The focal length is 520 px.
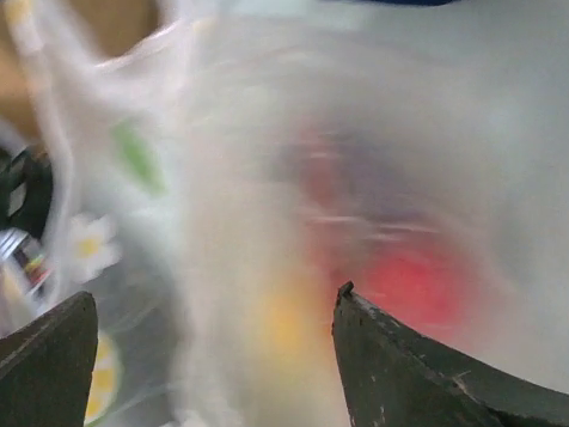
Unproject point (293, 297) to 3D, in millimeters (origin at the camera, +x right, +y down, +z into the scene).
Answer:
(6, 68, 420)

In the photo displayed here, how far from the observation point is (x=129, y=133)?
0.329 metres

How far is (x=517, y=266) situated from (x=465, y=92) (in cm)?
14.3

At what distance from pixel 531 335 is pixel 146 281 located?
0.861 ft

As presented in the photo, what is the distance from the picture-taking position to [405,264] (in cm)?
40.4

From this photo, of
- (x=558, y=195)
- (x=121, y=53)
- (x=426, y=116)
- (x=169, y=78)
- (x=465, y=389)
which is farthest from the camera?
(x=121, y=53)

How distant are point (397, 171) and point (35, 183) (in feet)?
1.152

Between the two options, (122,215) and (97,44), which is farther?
(97,44)

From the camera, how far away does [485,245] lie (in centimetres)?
39.0

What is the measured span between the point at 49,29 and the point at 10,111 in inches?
10.70

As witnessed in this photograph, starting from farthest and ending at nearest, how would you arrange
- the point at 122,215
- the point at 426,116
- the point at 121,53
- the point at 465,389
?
the point at 121,53 → the point at 426,116 → the point at 122,215 → the point at 465,389

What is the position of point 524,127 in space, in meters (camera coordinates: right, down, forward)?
(0.174, -0.062, 0.406)

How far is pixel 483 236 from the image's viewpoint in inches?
15.47

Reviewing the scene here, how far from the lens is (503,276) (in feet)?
1.245

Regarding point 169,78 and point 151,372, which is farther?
point 151,372

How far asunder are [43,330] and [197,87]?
23.0 centimetres

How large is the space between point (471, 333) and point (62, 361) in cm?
32.5

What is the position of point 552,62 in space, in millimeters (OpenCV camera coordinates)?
(195, -110, 412)

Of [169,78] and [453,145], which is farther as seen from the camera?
[453,145]

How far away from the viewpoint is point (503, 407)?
0.070 metres

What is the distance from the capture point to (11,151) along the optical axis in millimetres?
475

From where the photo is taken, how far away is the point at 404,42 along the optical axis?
46.3 centimetres

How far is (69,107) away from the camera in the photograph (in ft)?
0.963
